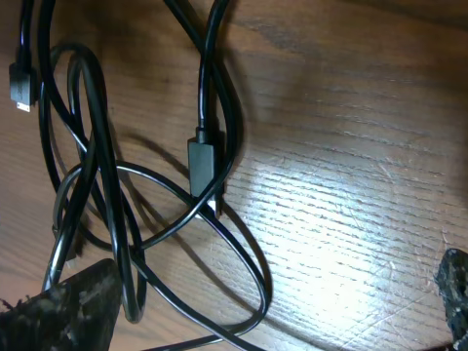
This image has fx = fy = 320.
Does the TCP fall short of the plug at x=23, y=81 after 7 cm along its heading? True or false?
True.
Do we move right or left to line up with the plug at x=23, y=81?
left
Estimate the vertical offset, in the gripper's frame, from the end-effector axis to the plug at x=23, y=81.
Up by 4.8 cm.
